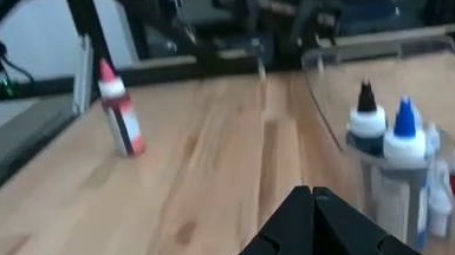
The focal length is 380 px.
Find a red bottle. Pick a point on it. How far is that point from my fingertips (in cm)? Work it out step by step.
Where the fingertips would meet: at (315, 201), depth ≈ 10.9 cm
Red bottle: at (115, 98), depth ≈ 46.1 cm
Forward = object depth - fingertip depth = 46.1 - 10.9 = 35.2 cm
Right of the fingertips ≈ -20.8 cm
Down from the fingertips ≈ -6.4 cm
Distance = √(forward² + right² + down²) = √(35.2² + (-20.8)² + (-6.4)²) = 41.4 cm
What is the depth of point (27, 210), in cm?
40.5
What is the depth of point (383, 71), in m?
0.663
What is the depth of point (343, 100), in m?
0.568
